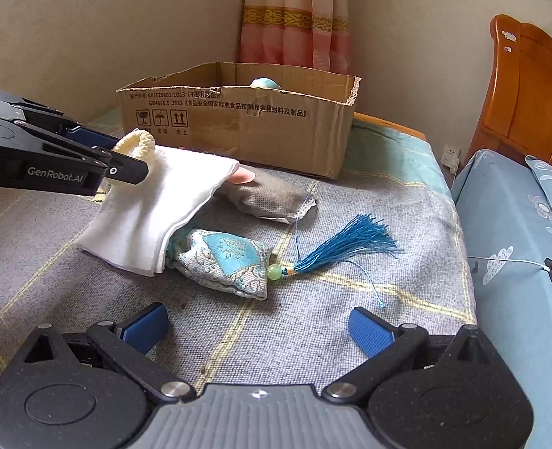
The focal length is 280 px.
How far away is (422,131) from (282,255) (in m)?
1.198

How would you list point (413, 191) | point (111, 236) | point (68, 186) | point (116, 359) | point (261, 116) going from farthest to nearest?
point (413, 191)
point (261, 116)
point (111, 236)
point (68, 186)
point (116, 359)

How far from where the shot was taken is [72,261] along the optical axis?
0.165 meters

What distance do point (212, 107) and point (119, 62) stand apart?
36.5cm

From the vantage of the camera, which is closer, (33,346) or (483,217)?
(33,346)

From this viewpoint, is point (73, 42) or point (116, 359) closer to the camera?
point (116, 359)

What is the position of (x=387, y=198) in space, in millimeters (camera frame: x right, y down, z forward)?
(101, -25, 241)

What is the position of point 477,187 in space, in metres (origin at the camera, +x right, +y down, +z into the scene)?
(0.697, -0.140, 0.786)

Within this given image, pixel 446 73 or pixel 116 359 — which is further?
pixel 446 73

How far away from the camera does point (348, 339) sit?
137 millimetres

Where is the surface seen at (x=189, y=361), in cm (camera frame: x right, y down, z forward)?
(-4.3, 6.8, 12.4)

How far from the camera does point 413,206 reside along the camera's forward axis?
9.24 inches

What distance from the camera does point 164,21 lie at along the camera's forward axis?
476mm

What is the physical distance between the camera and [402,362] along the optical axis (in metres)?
0.073

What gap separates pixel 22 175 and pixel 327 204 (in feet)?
0.712

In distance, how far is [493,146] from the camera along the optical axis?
2.690 feet

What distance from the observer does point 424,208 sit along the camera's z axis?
23.5cm

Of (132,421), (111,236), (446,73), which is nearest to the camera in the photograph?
(132,421)

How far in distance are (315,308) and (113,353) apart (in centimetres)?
11.3

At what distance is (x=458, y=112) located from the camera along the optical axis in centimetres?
96.9

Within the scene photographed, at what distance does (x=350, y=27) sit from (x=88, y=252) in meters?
1.232

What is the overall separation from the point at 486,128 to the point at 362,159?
90.8 centimetres

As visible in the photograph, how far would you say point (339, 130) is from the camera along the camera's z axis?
8.87 inches
